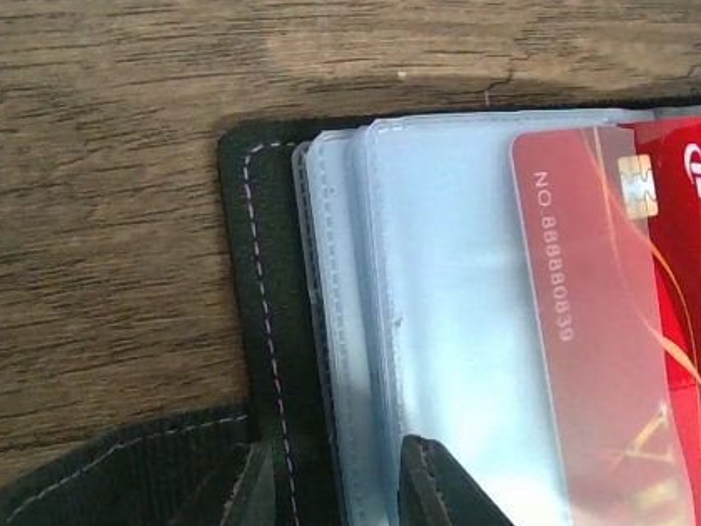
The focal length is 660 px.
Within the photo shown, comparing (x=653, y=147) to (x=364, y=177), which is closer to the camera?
(x=364, y=177)

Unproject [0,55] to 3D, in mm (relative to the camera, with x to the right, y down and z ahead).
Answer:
(-49, -29, 89)

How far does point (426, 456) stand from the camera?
8.6cm

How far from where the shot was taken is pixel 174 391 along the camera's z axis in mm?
97

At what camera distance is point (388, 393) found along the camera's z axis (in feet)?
0.317

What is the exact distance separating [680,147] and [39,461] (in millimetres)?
118

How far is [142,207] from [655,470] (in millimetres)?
94

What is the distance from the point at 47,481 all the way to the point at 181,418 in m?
0.020

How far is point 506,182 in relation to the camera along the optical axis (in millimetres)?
104

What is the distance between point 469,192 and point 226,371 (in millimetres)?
46

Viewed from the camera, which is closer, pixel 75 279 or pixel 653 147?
pixel 75 279

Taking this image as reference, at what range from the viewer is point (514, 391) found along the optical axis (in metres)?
0.103

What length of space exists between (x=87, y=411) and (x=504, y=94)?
8.8 centimetres

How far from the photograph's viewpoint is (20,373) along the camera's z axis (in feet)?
0.293

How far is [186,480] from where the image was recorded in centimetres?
9.6

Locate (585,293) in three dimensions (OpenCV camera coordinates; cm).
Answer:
(3.8, 0.5, 10.8)

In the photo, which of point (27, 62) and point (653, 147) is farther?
point (653, 147)

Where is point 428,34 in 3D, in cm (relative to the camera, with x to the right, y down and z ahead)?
(1.4, -4.0, 11.4)

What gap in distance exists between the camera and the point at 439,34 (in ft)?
0.378

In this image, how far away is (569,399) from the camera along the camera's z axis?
0.106m

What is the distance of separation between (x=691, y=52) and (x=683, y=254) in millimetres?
48
